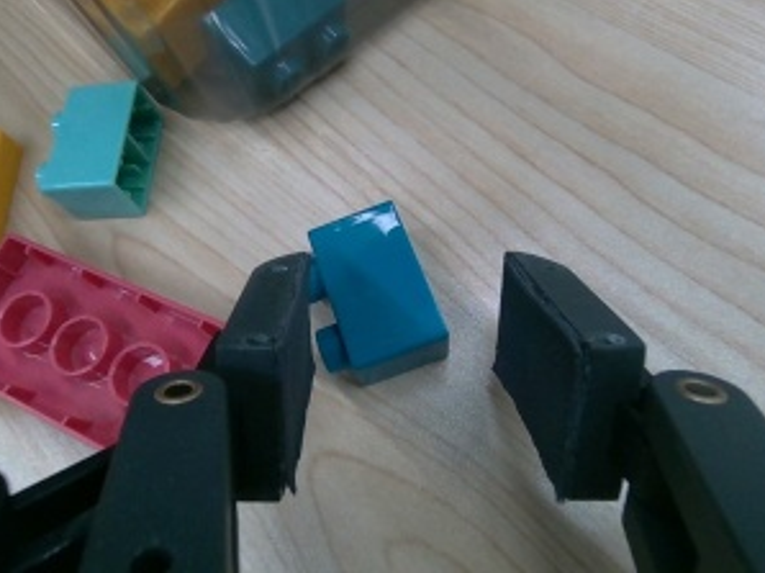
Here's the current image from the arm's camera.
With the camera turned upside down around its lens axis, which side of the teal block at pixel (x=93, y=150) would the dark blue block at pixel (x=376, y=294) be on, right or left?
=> left
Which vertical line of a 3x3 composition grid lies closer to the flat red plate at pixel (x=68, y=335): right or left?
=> left
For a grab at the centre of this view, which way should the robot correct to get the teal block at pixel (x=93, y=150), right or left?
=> left
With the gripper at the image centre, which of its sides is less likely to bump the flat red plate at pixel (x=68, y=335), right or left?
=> right
